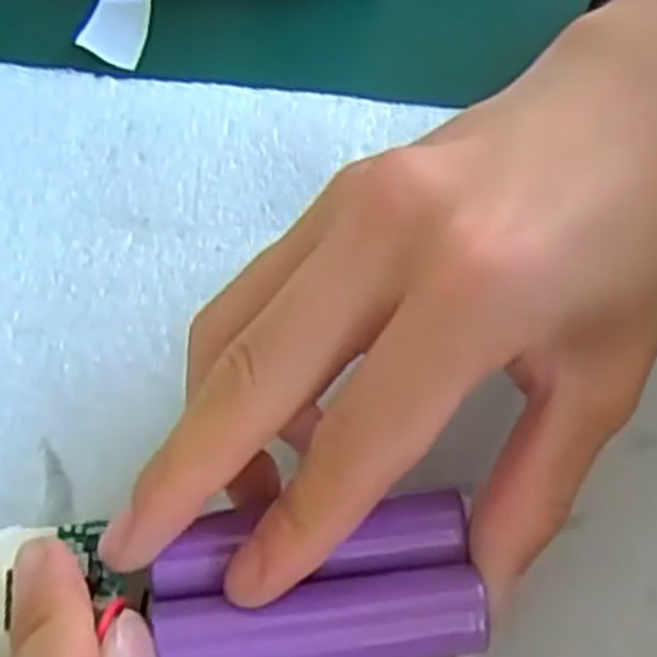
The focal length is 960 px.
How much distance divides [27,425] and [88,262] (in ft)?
0.16

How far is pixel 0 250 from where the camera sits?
0.878ft

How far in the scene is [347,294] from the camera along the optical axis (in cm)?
17.6

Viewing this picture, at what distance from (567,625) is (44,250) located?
0.548 feet

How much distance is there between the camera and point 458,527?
0.675 ft

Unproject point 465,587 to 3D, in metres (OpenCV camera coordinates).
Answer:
(0.028, 0.053, 0.198)

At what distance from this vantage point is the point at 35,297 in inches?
10.28

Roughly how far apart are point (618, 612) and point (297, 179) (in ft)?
0.48

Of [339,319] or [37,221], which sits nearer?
[339,319]

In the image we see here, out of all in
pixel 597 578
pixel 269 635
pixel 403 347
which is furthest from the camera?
pixel 597 578

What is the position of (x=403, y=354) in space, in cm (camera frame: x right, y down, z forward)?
(1.4, 0.4, 17.1)

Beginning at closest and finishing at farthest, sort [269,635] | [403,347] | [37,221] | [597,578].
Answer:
[403,347] → [269,635] → [597,578] → [37,221]

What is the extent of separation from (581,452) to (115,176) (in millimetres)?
158

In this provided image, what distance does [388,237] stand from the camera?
0.566 feet

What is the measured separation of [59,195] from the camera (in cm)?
27.8

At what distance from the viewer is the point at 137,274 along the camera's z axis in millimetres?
266

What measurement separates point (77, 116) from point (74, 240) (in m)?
0.04

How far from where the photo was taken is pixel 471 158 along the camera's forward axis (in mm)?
180

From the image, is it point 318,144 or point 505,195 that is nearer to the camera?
point 505,195

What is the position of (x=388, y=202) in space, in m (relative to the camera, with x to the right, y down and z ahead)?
(0.011, -0.023, 0.173)

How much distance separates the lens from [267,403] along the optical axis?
181 millimetres

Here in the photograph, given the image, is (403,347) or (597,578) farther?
(597,578)

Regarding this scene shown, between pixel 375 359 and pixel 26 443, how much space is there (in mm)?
109
